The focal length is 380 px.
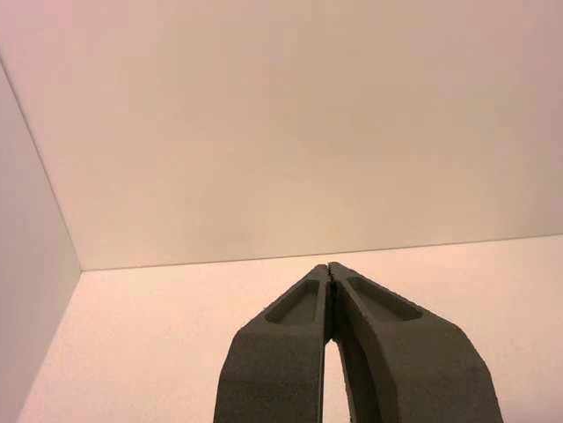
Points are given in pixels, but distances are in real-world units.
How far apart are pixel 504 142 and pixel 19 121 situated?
0.716m

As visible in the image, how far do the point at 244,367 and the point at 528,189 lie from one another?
2.455 ft

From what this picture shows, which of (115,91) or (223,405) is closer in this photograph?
(223,405)

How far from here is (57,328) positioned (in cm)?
58.5

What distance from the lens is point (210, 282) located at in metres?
0.651

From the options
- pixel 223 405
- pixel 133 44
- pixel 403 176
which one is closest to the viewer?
pixel 223 405

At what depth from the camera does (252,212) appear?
24.77 inches

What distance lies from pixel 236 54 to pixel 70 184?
1.042 feet

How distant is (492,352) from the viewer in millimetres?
533

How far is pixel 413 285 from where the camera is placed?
63.7cm

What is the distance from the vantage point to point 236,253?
0.678 metres

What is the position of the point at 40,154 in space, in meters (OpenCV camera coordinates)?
(-0.339, -0.080, 0.556)

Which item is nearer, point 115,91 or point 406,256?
point 115,91

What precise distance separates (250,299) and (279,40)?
15.27 inches

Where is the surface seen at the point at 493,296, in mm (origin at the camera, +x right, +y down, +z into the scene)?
(356, 143, 615)

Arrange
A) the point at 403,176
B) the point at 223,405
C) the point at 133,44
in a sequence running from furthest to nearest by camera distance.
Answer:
the point at 403,176
the point at 133,44
the point at 223,405

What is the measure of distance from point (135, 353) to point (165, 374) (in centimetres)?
6.0

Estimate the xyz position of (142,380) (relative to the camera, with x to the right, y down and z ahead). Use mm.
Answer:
(-184, 224, 514)

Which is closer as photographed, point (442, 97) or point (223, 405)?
point (223, 405)

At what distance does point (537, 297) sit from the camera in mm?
611

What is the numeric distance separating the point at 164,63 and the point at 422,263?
528 millimetres

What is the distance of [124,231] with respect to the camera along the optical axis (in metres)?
0.634

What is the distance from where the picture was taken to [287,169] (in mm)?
587
